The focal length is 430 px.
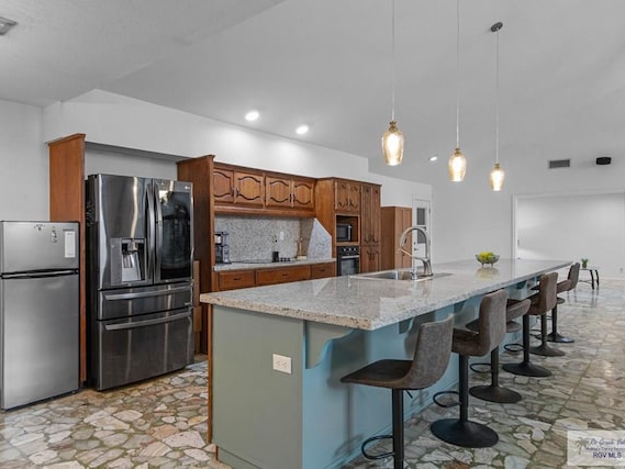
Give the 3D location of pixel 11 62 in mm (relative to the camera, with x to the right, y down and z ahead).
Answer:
(-1930, -1106, 2716)

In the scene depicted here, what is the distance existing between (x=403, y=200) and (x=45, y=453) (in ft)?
25.5

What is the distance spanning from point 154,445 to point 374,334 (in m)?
1.47

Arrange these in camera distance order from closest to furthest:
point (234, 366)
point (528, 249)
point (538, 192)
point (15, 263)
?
point (234, 366), point (15, 263), point (538, 192), point (528, 249)

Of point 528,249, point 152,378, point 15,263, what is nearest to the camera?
point 15,263

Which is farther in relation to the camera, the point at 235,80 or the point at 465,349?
the point at 235,80

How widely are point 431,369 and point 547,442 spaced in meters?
1.26

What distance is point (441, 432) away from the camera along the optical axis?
2.73m

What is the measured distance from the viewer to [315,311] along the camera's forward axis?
1912 mm

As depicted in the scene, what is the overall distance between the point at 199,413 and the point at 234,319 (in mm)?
1164

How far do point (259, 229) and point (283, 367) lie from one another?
143 inches

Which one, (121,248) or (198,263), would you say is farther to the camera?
(198,263)

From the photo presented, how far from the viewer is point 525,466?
7.76ft

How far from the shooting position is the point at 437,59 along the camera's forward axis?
16.0 feet

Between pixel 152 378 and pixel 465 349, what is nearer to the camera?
pixel 465 349

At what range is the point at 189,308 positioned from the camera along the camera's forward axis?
4.06 m

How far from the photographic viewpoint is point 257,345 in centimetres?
219

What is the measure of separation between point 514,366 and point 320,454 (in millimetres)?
2671

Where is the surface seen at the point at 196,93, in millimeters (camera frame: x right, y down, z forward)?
(-1144, -1379, 4217)

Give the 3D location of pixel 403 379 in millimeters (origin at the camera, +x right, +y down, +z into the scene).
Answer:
(408, 652, 1967)

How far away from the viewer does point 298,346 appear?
202 cm

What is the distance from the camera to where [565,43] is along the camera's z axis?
5.15 meters

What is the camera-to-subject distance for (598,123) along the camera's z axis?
302 inches
